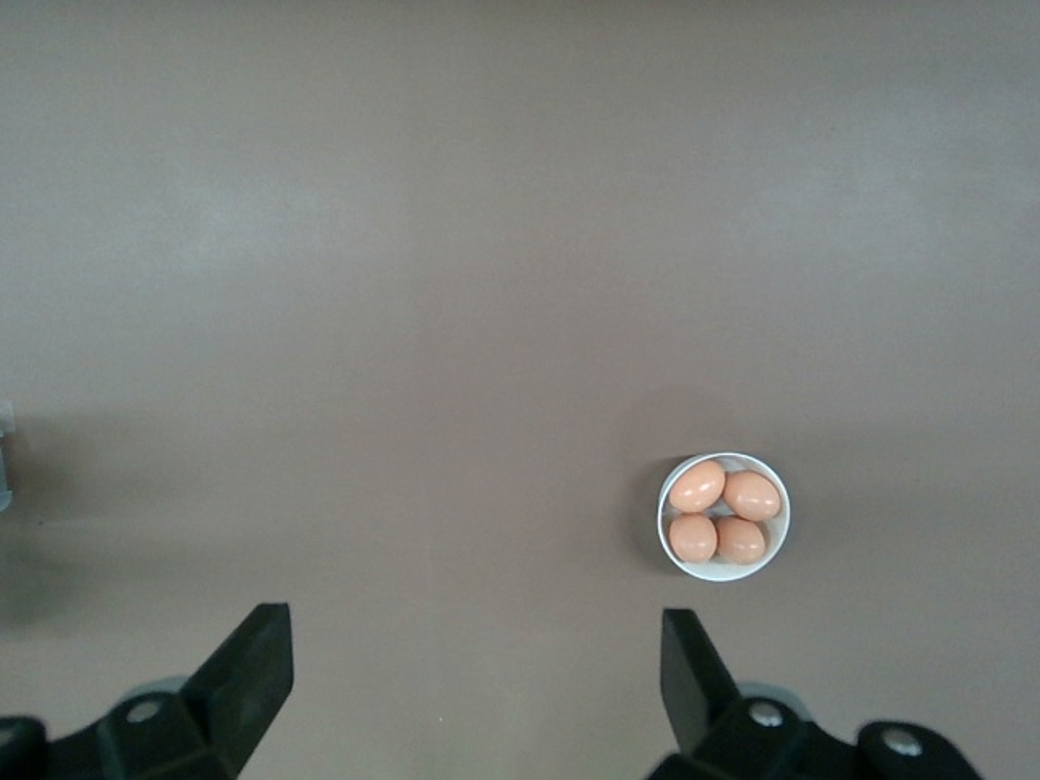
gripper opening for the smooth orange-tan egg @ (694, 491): 0.05 m
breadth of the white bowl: 0.12 m
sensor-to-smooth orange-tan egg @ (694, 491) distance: 0.56 m
